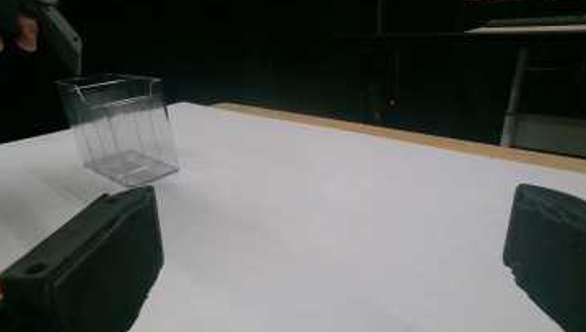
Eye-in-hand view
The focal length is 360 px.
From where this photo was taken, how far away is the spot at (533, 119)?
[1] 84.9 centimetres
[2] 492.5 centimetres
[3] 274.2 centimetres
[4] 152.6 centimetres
4
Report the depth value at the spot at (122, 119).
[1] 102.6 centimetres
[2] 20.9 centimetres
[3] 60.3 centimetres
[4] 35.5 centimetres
4
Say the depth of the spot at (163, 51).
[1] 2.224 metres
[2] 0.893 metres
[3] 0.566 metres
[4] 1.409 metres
4
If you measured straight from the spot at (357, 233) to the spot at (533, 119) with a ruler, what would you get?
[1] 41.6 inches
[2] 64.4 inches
2
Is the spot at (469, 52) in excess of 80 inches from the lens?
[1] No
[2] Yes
1
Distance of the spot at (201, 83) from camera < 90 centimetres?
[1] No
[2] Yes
1
